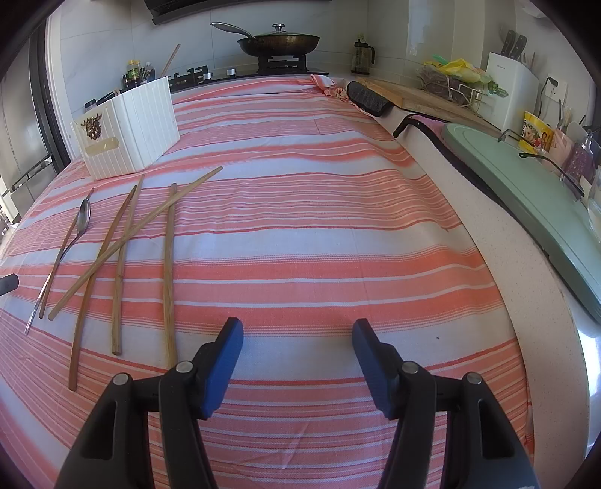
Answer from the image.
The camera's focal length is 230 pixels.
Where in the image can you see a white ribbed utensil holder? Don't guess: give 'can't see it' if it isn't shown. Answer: [127, 127]
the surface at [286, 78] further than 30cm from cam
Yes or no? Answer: Yes.
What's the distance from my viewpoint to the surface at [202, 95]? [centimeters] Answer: About 50.1cm.
